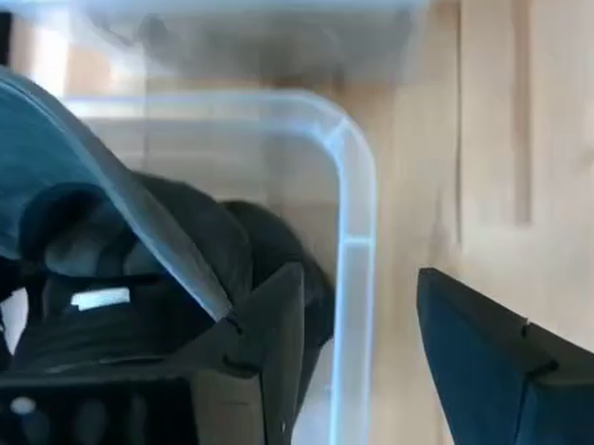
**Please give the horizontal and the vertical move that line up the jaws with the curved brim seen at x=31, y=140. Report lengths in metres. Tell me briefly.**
0.132 metres left and 0.023 metres up should do it.

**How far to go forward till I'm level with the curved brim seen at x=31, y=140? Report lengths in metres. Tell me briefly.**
The curved brim seen at x=31, y=140: 0.077 metres.

